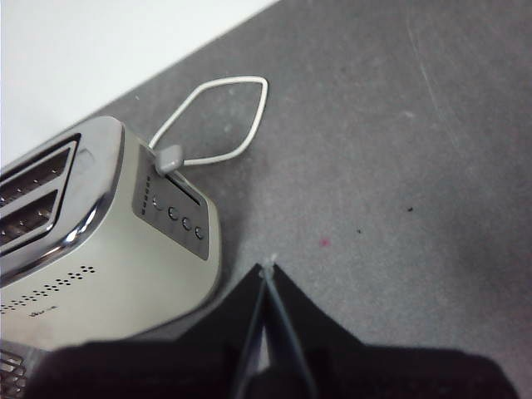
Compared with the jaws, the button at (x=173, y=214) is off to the left.
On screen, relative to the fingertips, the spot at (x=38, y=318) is lower.
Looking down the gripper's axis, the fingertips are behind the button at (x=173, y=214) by 21 cm.
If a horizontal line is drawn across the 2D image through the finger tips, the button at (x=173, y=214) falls above it.
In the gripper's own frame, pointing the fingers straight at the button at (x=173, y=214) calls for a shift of 9 cm to the left and 7 cm down.
